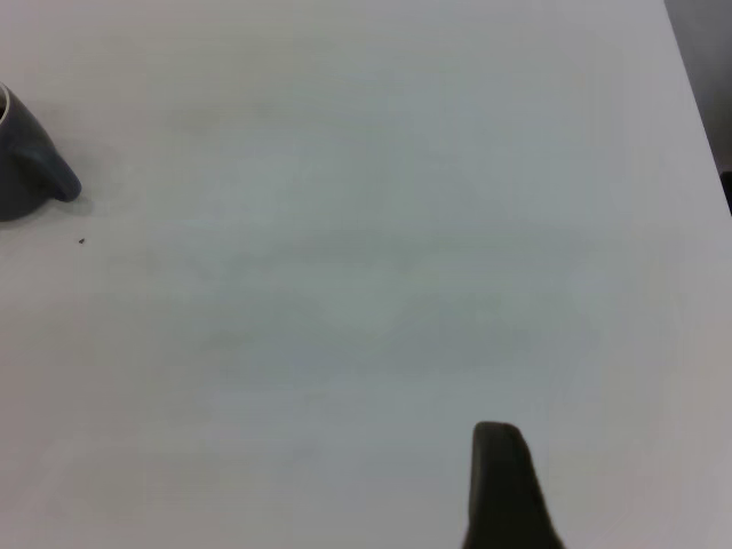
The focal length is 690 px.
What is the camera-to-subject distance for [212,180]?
0.584 m

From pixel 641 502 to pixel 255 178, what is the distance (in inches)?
14.81

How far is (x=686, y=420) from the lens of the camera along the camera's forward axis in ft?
1.565

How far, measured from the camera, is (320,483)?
460 mm

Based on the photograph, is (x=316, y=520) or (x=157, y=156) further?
(x=157, y=156)

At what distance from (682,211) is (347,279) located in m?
0.273

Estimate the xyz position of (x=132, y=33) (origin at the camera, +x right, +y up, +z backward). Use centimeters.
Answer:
(-21.8, 23.6, -67.1)

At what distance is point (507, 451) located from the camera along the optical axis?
0.374ft

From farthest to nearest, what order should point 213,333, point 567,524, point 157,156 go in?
point 157,156 > point 213,333 > point 567,524

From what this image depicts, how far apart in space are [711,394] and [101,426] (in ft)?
1.384

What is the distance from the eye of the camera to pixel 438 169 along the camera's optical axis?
0.585m

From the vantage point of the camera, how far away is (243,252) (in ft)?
1.802

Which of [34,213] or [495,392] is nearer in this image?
[495,392]

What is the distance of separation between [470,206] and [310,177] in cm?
13.5

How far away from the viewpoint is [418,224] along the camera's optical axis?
558mm

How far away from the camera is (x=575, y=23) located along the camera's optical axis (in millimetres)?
665

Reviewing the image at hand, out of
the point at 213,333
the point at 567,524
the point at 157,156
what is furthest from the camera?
the point at 157,156

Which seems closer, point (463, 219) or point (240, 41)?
point (463, 219)

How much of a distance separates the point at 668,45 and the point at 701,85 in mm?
370

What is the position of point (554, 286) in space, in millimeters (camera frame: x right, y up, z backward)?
(147, -5, -529)

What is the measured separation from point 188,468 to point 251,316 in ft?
0.385

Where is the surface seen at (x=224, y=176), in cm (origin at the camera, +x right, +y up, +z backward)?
(-11.3, 8.7, -58.5)

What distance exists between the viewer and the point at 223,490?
460mm
